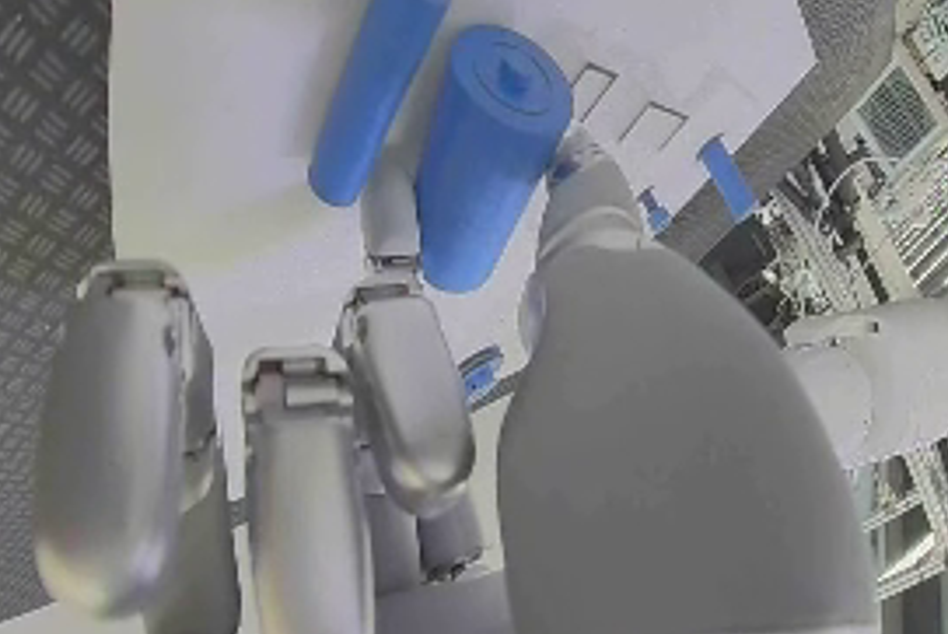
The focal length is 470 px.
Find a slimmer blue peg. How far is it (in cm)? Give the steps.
Pixel: (376, 78)
Opposite edges: (343, 68), (404, 96)
Apparent size = sqrt((404 - 343)^2 + (96 - 68)^2) = 67 px
Actual size: about 1.4 cm
Depth = focal length * actual size / apparent size = 470 * 1.4 / 67 = 9.8 cm
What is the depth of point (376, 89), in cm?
9.1
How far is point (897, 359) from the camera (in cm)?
32.1
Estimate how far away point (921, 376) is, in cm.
30.9
